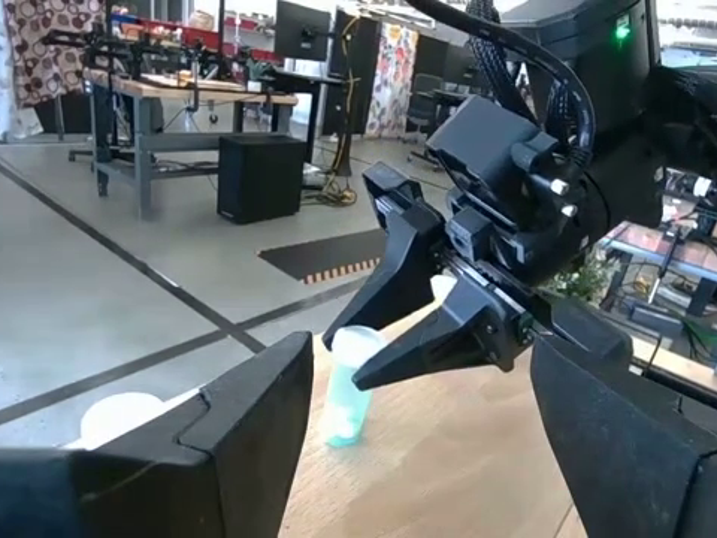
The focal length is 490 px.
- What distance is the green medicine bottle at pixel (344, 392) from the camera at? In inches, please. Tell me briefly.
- Along the camera's viewing axis, the green medicine bottle at pixel (344, 392) is 9.8 inches out.
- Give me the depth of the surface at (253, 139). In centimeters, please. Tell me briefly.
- Seen from the camera, the surface at (253, 139) lies at a depth of 329.0 centimeters.
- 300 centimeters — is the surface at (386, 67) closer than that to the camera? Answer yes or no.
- no
